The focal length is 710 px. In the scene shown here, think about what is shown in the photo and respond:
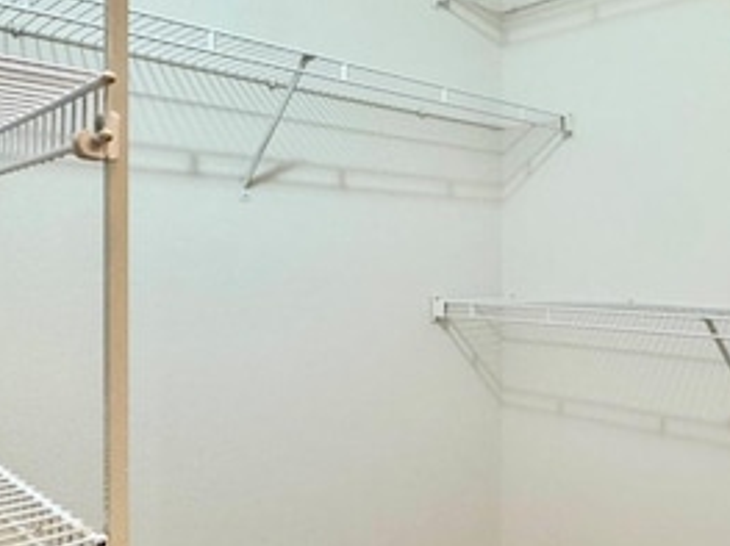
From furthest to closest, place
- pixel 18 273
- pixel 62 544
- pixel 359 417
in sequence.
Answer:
pixel 359 417 → pixel 18 273 → pixel 62 544

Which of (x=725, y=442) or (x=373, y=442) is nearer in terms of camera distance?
(x=725, y=442)

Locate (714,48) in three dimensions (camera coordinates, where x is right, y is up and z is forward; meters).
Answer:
(0.90, 0.58, 1.67)

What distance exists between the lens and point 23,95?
96 cm

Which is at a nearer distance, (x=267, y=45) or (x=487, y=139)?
(x=267, y=45)

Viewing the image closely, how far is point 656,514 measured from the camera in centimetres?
184

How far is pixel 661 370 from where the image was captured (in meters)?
1.83

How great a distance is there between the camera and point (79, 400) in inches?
63.7

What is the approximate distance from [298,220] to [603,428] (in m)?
1.03

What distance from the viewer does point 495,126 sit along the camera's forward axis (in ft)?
7.35

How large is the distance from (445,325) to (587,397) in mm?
479

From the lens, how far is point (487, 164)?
2.26 meters

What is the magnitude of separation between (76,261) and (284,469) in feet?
2.22

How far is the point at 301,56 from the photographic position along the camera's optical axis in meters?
1.69

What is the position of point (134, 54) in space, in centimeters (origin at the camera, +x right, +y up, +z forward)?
(-45, 46, 167)

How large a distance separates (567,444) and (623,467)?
20 cm

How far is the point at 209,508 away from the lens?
1770 millimetres

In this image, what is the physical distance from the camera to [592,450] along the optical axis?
2016 mm

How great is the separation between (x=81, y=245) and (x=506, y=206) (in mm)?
1222

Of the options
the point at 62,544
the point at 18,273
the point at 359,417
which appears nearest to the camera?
the point at 62,544

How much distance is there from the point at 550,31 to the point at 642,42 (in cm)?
35

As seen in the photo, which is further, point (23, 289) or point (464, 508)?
point (464, 508)

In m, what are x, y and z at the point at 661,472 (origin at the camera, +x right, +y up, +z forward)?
(0.82, -0.55, 1.83)
